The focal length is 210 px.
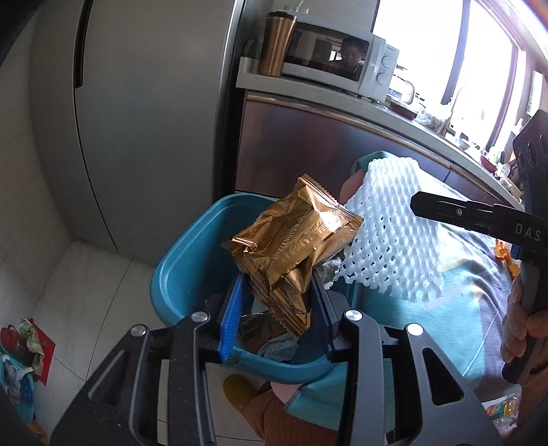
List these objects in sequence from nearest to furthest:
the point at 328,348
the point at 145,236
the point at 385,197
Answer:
1. the point at 328,348
2. the point at 385,197
3. the point at 145,236

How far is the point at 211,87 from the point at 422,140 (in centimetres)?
60.8

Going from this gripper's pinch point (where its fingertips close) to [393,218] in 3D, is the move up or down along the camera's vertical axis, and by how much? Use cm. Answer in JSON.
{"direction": "up", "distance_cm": 3.8}

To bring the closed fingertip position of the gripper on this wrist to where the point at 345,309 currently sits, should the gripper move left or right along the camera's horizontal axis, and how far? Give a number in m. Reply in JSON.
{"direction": "right", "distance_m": 0.031}

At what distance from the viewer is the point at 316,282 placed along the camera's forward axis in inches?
4.17

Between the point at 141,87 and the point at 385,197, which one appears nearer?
the point at 385,197

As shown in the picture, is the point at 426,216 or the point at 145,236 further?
the point at 145,236

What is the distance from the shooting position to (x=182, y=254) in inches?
8.00

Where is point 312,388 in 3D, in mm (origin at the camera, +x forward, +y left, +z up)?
(122, -28, -125)

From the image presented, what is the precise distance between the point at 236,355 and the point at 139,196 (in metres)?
0.64

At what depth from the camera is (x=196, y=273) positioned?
0.25m

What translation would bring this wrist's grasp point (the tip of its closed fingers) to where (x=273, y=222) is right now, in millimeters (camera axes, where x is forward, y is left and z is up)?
(12, 1, 35)

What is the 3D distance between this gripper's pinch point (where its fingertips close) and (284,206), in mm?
51

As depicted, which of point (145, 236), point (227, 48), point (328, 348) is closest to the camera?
point (328, 348)

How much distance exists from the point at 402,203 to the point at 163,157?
561 mm

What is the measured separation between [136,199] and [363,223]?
2.285 ft

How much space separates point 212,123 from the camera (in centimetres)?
43.8

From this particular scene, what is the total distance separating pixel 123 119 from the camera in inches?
16.20

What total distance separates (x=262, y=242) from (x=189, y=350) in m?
0.09

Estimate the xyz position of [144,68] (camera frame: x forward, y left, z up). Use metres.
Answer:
(0.325, 0.312, 0.367)

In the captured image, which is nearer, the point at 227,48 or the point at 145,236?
the point at 227,48

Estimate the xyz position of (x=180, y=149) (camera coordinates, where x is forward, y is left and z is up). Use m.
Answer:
(0.483, 0.246, 0.188)

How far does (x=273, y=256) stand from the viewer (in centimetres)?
12.0

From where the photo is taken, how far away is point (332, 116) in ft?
1.63

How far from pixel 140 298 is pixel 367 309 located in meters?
0.91

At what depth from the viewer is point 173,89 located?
37.4 centimetres

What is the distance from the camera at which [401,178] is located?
0.477ft
